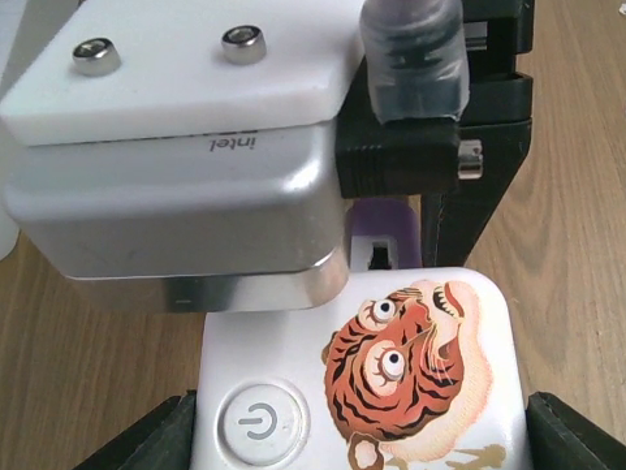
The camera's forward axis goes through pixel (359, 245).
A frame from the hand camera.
**Question:** From the gripper camera's point of view, where exactly is the round power-symbol button? Please answer with x, y, z in inches using the axes x forward, y right, z up.
**Answer:** 3.2, -0.6, -1.2

